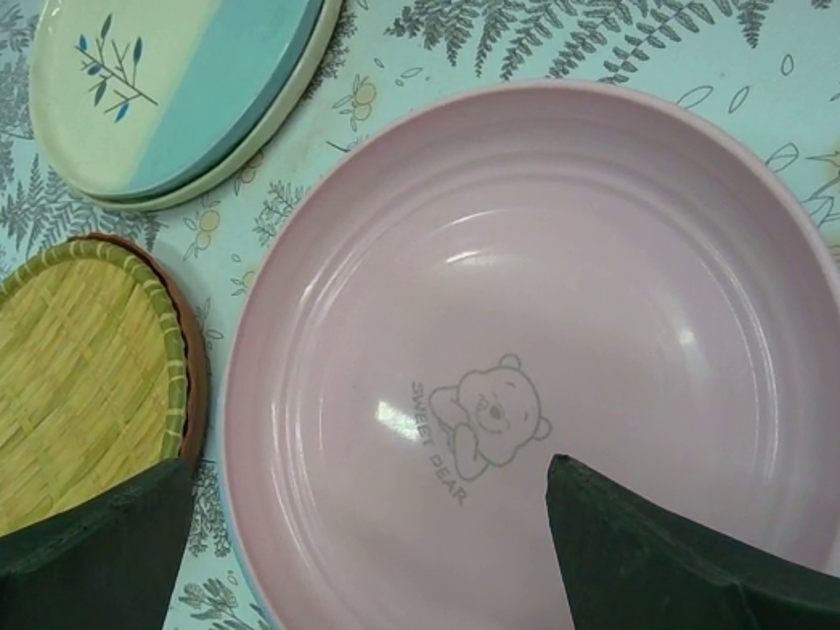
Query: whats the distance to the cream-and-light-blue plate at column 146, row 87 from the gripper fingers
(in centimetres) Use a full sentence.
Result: The cream-and-light-blue plate at column 146, row 87 is located 26 centimetres from the end effector's fingertips.
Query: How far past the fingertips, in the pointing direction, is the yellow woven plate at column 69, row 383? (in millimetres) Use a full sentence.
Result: Along where the gripper points, the separation between its tips and the yellow woven plate at column 69, row 383 is 128 millimetres.
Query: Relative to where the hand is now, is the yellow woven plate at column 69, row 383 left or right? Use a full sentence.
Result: To line up with the yellow woven plate at column 69, row 383, the gripper must shift left.
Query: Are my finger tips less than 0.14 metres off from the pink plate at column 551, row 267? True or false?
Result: True
